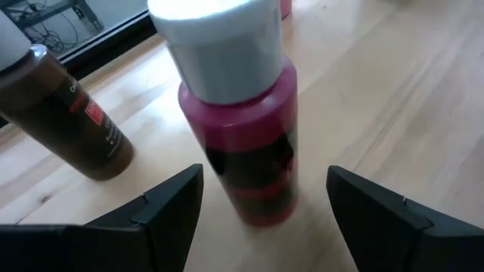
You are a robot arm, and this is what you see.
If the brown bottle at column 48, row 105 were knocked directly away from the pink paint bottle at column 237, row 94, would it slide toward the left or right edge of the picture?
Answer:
Left
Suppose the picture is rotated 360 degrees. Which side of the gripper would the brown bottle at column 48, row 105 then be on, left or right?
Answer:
Left
